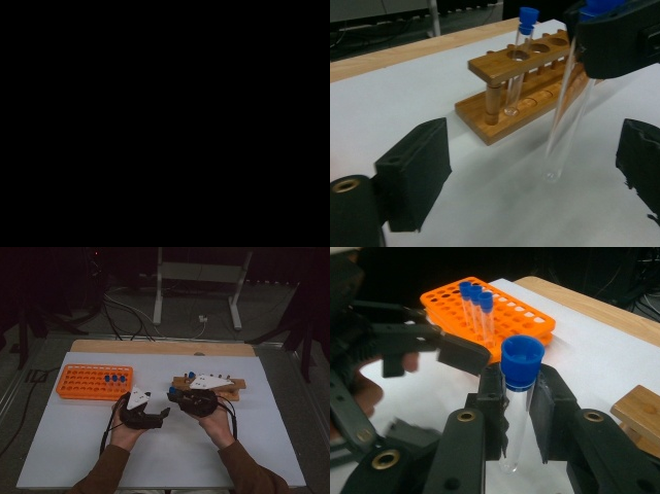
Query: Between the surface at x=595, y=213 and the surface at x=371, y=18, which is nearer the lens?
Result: The surface at x=595, y=213.
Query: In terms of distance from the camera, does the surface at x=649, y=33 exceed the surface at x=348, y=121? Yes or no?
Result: No.
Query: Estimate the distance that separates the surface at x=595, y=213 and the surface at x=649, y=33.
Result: Around 166 mm.
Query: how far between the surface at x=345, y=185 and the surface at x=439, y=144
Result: Around 33 mm.
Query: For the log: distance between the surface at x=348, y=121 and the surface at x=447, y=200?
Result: Around 155 mm.
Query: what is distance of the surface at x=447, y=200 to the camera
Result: Around 197 mm.
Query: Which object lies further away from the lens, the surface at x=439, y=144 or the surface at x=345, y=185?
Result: The surface at x=439, y=144.
